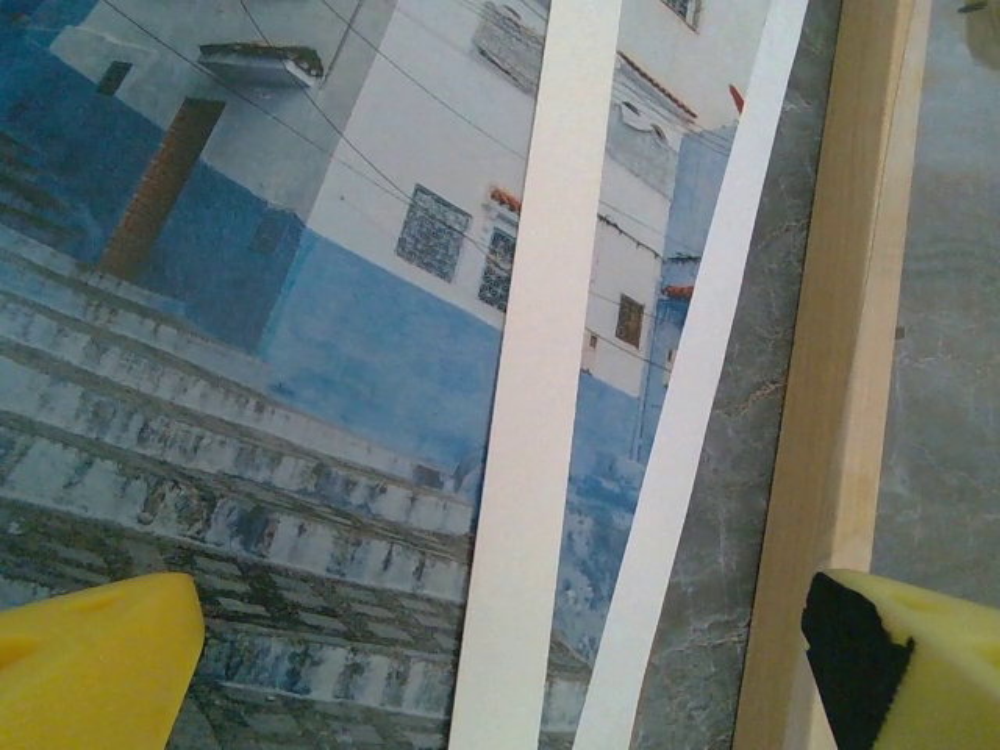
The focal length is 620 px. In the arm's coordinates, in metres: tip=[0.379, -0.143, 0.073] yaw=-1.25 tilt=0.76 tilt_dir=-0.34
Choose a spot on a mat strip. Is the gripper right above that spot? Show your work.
Mat strip: pixel (539, 391)
Where the gripper would land: (379, 552)
Offset right in the picture ≈ 0.044 m
Offset up in the picture ≈ 0.040 m
Picture right, in the arm's axes = (cos(yaw), sin(yaw)) = (cos(-1.25), sin(-1.25)) = (0.315, -0.949)
Picture up, in the arm's axes = (-sin(yaw), cos(yaw)) = (0.949, 0.315)
Move = offset right × picture right + offset up × picture up = 0.044 × (0.315, -0.949) + 0.040 × (0.949, 0.315) = (0.052, -0.029) m
New position = tip + move = (0.379, -0.143) + (0.052, -0.029) = (0.431, -0.172) m
Distance to move = √(0.052² + (-0.029)²) = 0.060 m
Lined up (within 0.02 m)? 0.060 ≥ 0.02, so no
